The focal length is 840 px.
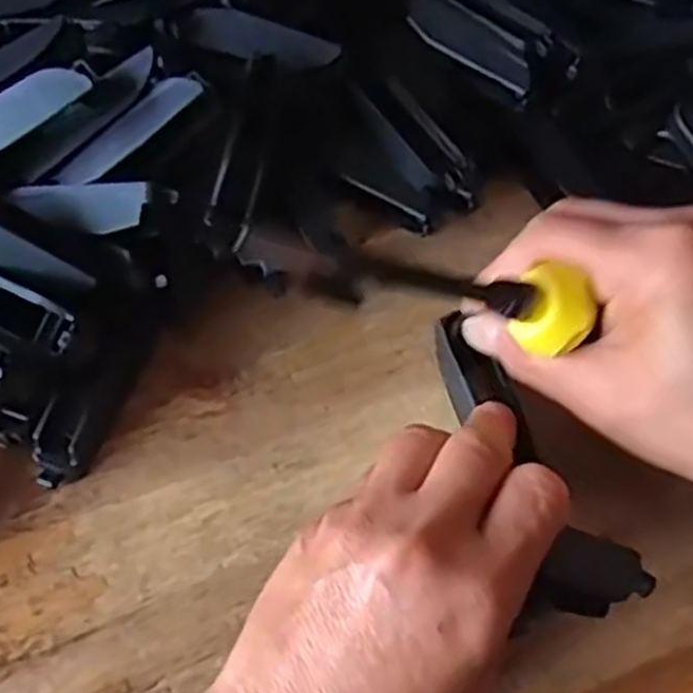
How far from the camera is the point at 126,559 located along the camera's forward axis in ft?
0.904

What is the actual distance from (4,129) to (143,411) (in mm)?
111

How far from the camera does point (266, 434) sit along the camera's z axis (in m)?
0.302

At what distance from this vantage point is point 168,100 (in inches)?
11.75

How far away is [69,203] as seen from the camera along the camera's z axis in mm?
295

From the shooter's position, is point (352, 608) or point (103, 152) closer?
point (352, 608)

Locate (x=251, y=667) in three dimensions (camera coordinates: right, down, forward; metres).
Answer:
(-0.025, 0.083, 0.219)

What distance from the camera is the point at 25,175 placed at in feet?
1.006

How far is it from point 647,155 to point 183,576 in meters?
0.257

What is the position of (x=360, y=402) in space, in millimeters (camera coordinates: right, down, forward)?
(5, 21, 310)

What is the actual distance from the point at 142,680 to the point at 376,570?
0.097m

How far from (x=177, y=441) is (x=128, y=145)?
0.353 ft

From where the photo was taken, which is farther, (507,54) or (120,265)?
(507,54)

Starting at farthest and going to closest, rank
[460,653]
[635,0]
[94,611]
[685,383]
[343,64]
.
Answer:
1. [635,0]
2. [343,64]
3. [94,611]
4. [685,383]
5. [460,653]

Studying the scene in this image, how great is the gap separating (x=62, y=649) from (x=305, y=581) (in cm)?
9.2

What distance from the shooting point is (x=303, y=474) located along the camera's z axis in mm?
295

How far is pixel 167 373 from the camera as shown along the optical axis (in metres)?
0.309

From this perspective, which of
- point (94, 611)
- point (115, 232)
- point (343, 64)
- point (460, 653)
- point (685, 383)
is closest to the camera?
point (460, 653)

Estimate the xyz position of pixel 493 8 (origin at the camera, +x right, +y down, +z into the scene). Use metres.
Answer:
(0.063, -0.146, 0.365)

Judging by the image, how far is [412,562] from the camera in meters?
0.208

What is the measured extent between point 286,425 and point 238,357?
33mm

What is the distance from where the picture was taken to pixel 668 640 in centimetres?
27.2

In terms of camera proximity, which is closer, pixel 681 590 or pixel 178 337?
pixel 681 590
